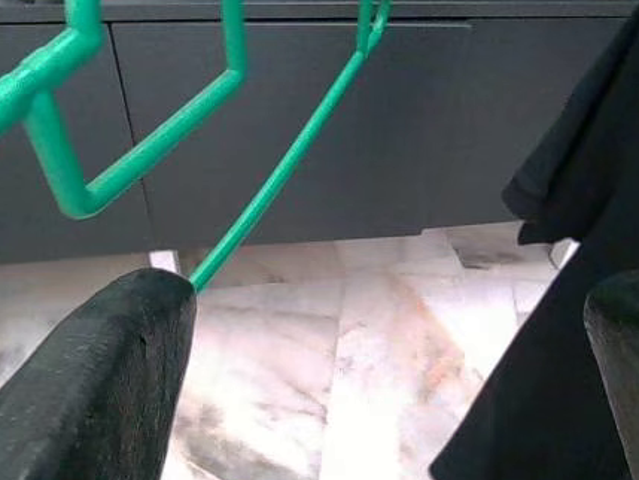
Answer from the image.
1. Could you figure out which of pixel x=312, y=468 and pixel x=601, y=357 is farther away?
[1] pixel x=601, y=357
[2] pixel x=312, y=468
[2] pixel x=312, y=468
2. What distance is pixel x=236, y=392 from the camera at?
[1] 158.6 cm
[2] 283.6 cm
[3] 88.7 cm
[3] 88.7 cm
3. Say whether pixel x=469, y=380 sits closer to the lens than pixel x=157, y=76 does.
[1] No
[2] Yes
[1] No
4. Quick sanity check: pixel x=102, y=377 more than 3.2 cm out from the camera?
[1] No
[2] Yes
[2] Yes
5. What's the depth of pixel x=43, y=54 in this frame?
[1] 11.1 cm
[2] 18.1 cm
[1] 11.1 cm
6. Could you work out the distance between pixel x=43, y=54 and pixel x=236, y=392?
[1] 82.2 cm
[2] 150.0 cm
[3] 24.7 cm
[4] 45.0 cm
[1] 82.2 cm
